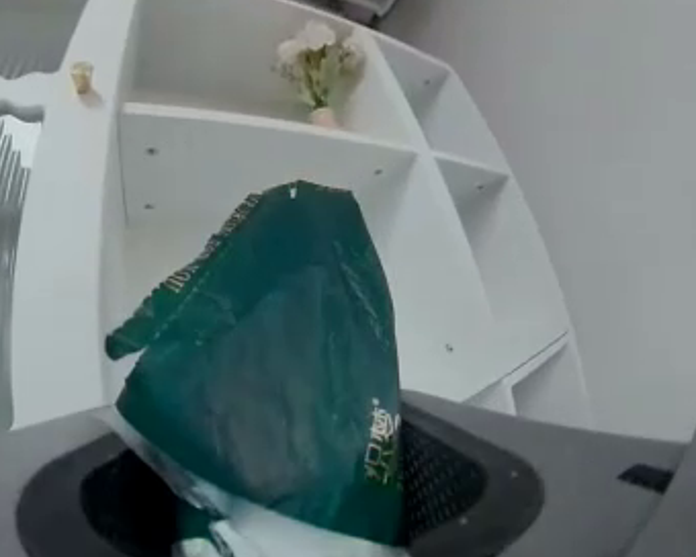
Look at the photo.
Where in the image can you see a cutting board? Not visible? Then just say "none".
none
What distance separates pixel <267, 138> from pixel <504, 168>? Answer in cm. Round it. Don't use digits.
fifty-two centimetres
Where in the image can you see a shelf board? Not visible? Then just say "none".
<263, 119>
